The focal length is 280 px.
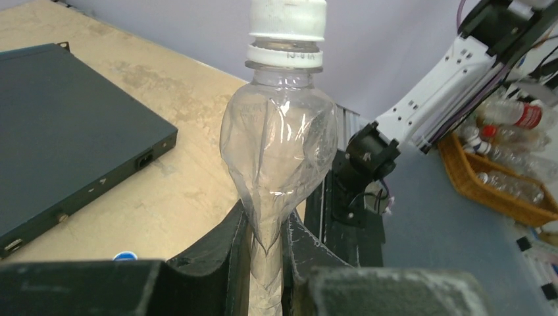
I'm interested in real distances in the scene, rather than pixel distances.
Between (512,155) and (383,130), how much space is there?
1.905 feet

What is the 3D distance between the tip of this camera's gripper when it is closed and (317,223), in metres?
0.382

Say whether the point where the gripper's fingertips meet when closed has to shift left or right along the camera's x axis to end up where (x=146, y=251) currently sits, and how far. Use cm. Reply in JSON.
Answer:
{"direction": "left", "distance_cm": 17.2}

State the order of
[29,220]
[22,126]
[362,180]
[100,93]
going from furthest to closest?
[362,180] > [100,93] > [22,126] > [29,220]

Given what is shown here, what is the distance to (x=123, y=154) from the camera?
0.405 meters

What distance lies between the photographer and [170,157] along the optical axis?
1.598 ft

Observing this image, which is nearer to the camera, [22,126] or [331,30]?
[22,126]

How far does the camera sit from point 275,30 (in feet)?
0.338

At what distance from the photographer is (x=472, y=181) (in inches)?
27.55

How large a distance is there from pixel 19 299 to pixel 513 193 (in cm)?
96.5

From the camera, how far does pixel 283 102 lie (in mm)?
109

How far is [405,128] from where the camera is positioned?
46.2 cm

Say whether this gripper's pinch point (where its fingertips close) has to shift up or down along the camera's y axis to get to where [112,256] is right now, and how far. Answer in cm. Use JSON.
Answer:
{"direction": "down", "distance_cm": 9.7}

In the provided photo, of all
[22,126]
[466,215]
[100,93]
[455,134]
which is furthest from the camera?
[455,134]

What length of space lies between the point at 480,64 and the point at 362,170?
0.242m

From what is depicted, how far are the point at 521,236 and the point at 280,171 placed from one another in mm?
876

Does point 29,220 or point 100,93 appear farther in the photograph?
point 100,93

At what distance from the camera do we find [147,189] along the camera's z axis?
43.1 centimetres

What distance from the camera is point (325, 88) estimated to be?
77.9 centimetres

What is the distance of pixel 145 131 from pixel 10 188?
176 mm

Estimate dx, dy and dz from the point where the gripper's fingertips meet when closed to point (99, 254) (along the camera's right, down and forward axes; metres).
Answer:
(-0.220, 0.093, 0.200)

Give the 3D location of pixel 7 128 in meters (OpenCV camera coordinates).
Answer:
(-0.360, -0.041, 0.368)

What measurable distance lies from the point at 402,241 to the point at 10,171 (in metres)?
0.615

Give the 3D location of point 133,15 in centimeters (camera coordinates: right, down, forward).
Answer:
(-37.9, -36.6, 71.7)

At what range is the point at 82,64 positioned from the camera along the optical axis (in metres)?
0.497

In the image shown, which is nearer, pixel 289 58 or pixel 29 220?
pixel 289 58

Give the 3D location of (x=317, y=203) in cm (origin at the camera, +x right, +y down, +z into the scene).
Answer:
(6.7, 8.5, 54.5)
